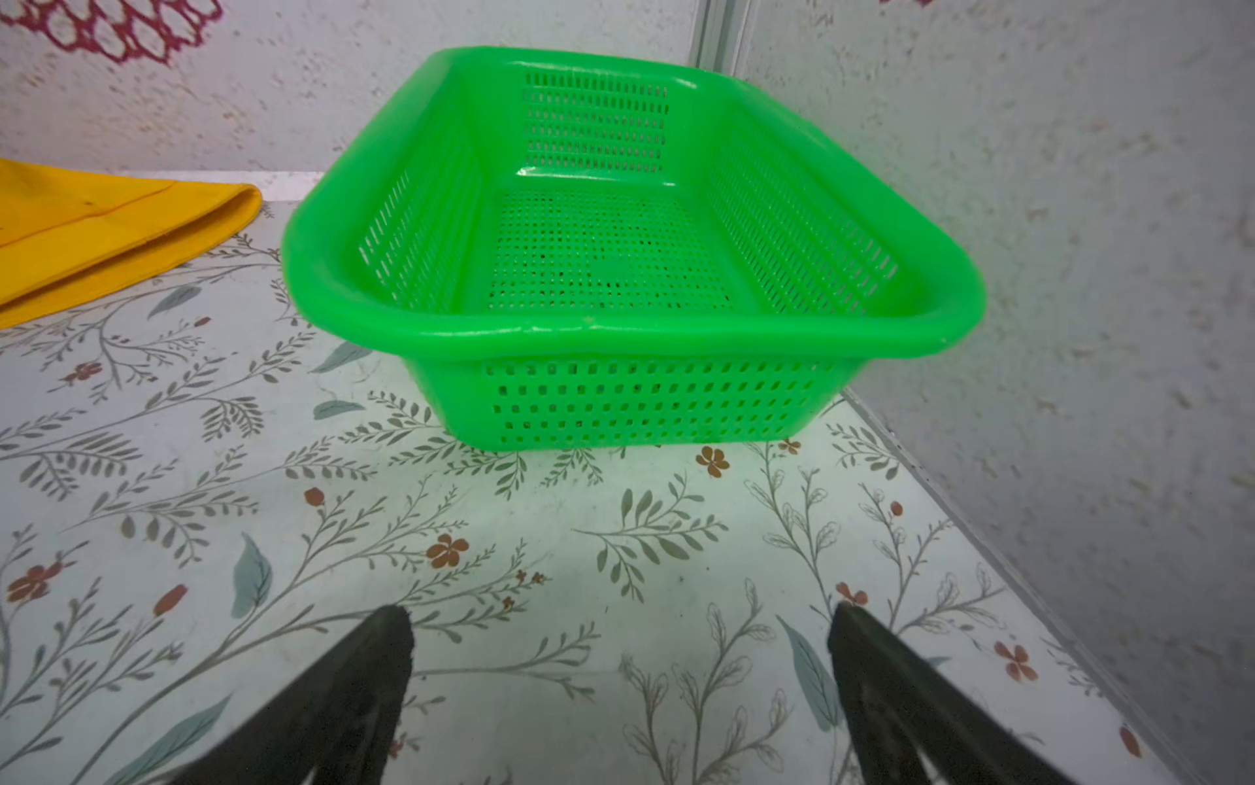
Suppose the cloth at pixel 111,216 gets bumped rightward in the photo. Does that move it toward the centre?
yes
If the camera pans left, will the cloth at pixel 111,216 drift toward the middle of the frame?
yes
